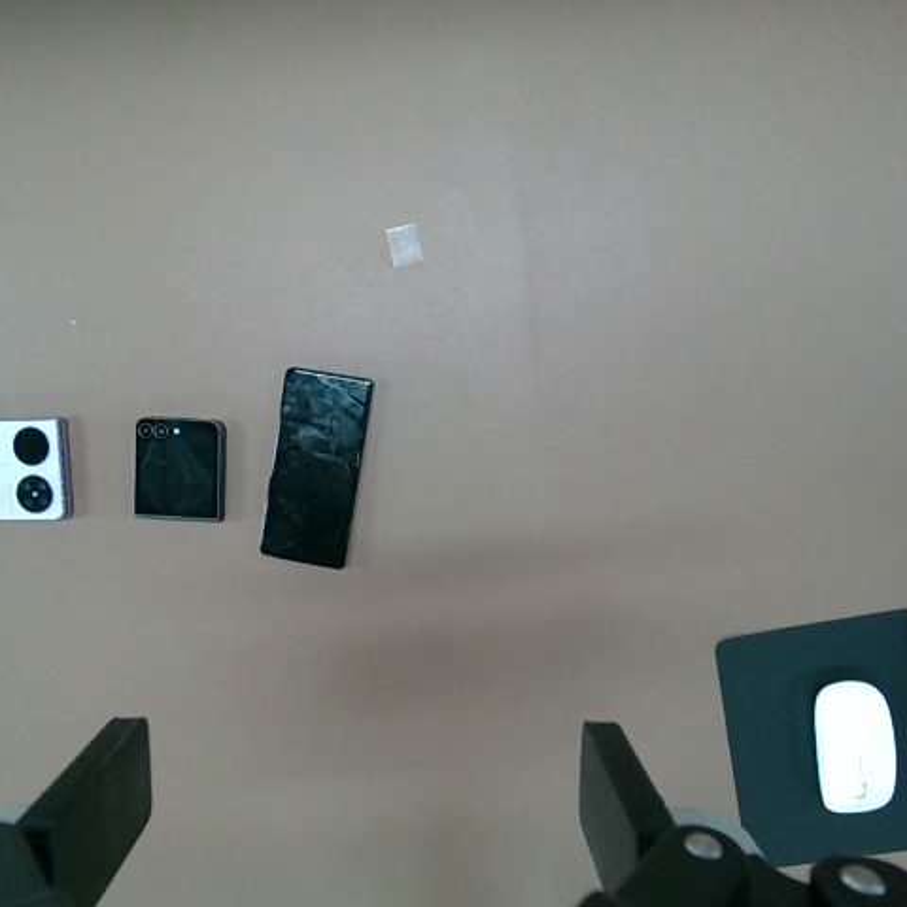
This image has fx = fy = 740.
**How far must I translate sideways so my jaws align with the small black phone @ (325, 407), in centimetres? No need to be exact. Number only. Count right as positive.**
-6

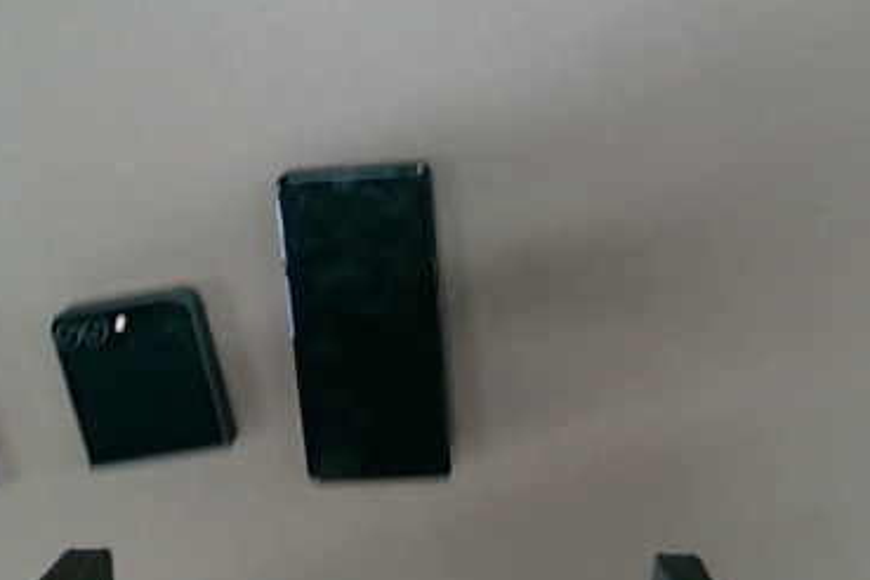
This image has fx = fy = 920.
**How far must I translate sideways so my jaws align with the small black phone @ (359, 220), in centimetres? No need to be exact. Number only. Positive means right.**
-3

